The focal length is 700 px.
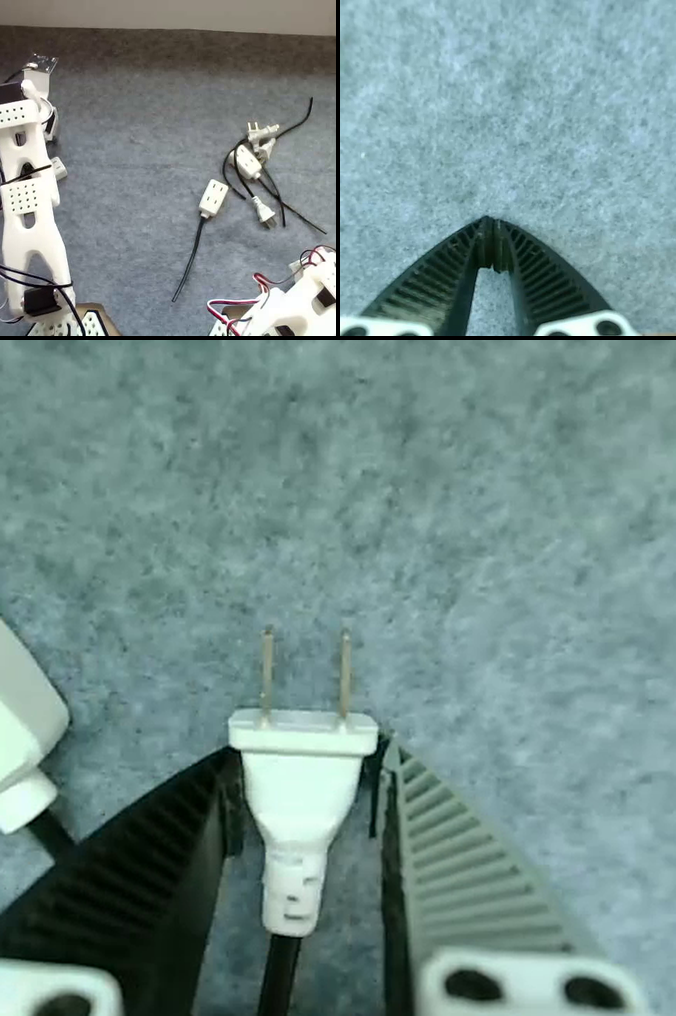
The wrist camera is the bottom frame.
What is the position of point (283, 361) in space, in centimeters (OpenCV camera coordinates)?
(-0.9, -5.0, 11.0)

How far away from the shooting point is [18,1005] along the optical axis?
0.07 m

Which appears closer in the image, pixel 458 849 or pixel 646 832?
pixel 458 849

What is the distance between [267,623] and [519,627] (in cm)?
4.2

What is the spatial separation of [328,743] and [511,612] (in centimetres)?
3.7

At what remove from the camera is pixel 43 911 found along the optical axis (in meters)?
0.08

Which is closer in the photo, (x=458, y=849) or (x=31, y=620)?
(x=458, y=849)

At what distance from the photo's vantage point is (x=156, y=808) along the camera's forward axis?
0.11 meters

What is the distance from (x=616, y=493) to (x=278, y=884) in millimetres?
84

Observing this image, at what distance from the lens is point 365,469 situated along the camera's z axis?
0.11m

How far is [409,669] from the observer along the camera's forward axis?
0.12 meters

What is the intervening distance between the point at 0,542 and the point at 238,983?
3.78 inches

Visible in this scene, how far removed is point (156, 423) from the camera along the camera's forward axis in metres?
0.11

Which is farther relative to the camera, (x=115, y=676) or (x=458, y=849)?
(x=115, y=676)

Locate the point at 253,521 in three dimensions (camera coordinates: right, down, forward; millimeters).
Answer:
(-14, -26, 116)

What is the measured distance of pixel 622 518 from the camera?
115 mm

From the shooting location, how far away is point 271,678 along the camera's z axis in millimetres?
118

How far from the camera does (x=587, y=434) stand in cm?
11.2

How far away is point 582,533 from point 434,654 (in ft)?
0.10

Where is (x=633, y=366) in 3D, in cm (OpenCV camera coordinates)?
(4.4, -4.7, 10.9)

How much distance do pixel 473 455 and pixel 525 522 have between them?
0.01 meters
